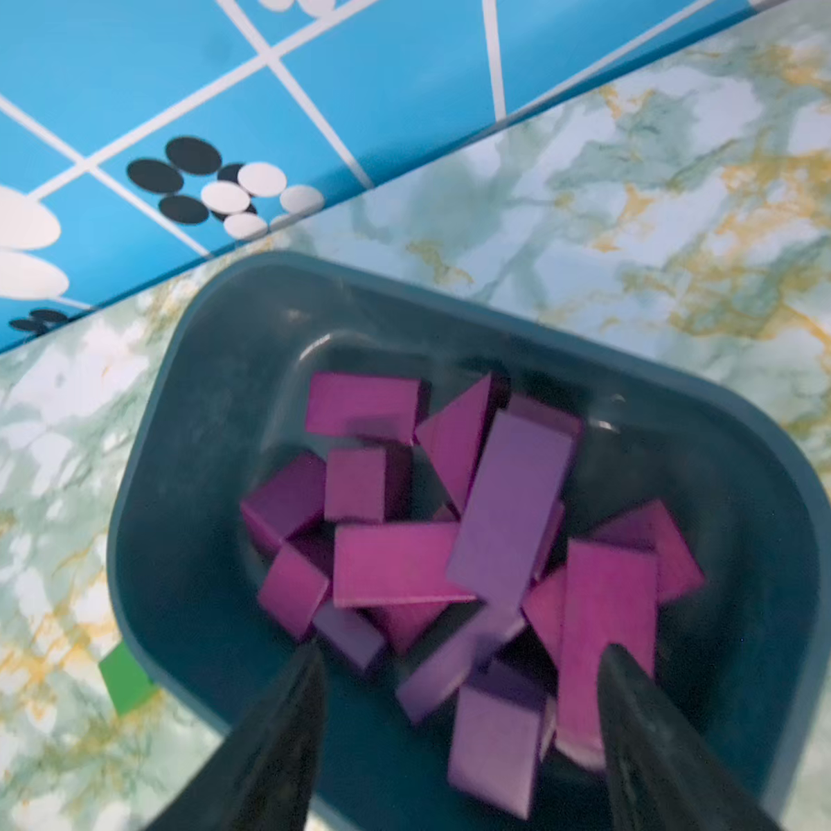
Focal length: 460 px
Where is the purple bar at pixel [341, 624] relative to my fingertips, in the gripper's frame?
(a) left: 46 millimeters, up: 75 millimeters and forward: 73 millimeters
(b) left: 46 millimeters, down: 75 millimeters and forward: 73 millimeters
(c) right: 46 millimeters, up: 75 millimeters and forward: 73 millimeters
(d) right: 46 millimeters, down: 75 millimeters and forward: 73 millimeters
b
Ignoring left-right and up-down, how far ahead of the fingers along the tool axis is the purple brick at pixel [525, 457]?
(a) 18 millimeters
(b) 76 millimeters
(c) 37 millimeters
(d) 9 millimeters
b
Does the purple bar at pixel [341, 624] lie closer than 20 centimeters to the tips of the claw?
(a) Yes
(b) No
a
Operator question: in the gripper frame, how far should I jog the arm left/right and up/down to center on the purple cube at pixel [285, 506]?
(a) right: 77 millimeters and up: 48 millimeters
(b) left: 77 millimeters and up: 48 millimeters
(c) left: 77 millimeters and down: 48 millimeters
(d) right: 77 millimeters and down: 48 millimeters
c
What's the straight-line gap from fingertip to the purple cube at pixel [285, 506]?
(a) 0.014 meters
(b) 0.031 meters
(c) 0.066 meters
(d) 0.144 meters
d
